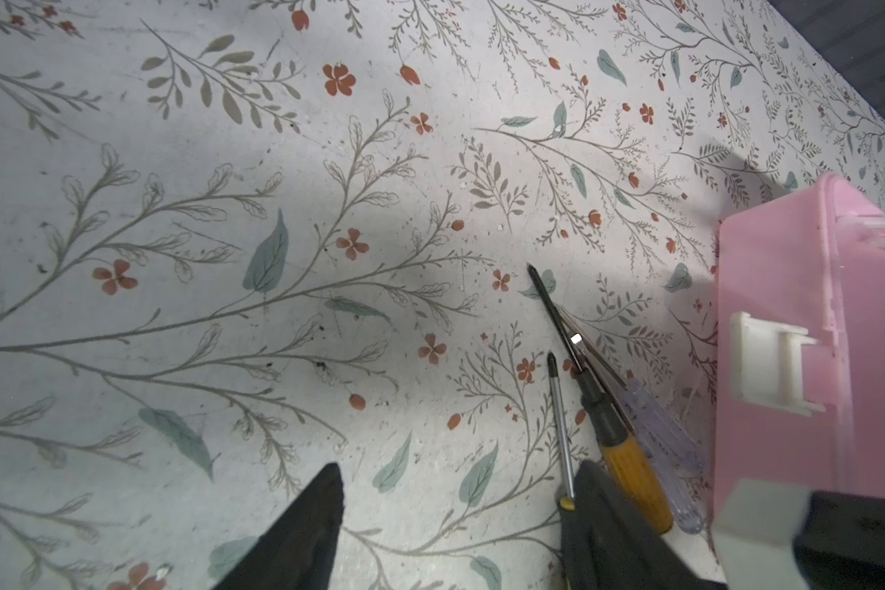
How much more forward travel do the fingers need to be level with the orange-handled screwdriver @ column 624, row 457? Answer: Around 7.1 centimeters
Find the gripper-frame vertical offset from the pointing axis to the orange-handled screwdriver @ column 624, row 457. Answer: Down: 8.1 centimeters
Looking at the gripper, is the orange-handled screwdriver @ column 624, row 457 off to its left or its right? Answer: Right
